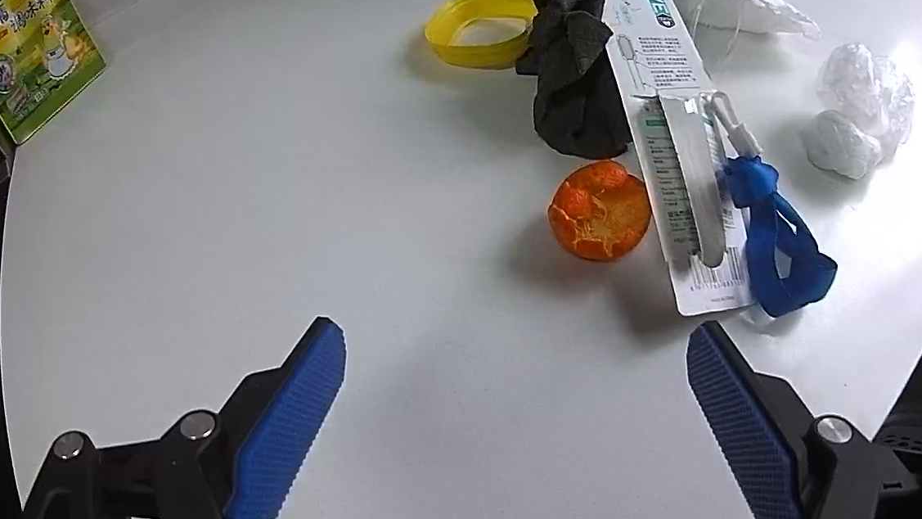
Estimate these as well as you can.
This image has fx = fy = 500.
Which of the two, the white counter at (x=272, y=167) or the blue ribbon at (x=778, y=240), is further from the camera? the white counter
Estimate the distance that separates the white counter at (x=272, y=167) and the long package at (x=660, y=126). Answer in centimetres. 21.1 cm
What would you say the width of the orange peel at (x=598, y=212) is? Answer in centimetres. 4.2 cm
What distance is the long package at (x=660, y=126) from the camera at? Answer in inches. 8.8 in
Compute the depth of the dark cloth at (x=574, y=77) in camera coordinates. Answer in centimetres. 23.9 cm
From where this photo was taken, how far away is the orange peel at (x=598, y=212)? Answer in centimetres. 20.9 cm
